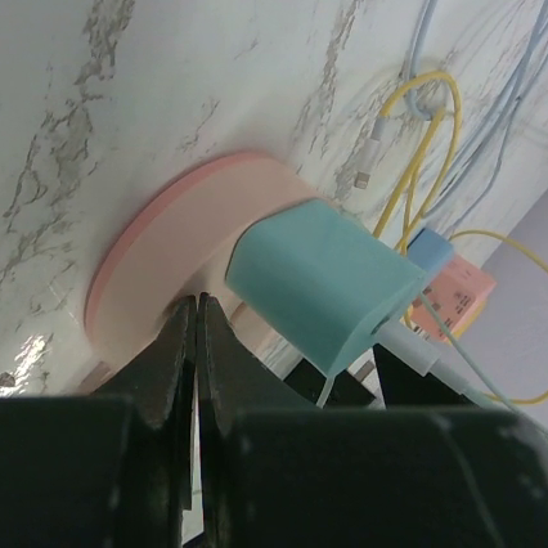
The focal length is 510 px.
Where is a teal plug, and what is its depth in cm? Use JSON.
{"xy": [324, 283], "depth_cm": 13.6}
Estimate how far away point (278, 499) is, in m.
0.03
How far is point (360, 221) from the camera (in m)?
0.30
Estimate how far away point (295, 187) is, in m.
0.17
